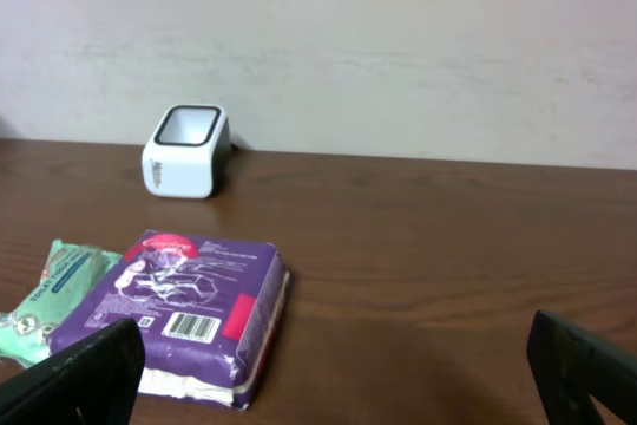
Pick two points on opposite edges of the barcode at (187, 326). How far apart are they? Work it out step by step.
Real span ≈ 3.0 cm
Edge pixels: (168, 323), (216, 331)
Apparent span = √((216 - 168)² + (331 - 323)²) = 49 px
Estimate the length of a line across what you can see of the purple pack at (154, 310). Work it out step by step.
Real span ≈ 12.7 cm
Edge pixels: (84, 300), (273, 328)
Apparent span = √((273 - 84)² + (328 - 300)²) = 191 px
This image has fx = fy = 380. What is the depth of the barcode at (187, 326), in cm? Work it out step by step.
Depth = focal length × real span / apparent span = 380 × 3.0 / 49 = 23.3 cm
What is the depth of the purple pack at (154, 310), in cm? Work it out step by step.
Depth = focal length × real span / apparent span = 380 × 12.7 / 191 = 25.3 cm
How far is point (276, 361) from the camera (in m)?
0.281
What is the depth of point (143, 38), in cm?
53.2
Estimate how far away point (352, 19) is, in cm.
49.5
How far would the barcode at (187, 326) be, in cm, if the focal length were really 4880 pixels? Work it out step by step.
Depth = focal length × real span / apparent span = 4880 × 3.0 / 49 = 298.8 cm
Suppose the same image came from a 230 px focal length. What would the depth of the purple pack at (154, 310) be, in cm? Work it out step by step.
Depth = focal length × real span / apparent span = 230 × 12.7 / 191 = 15.3 cm
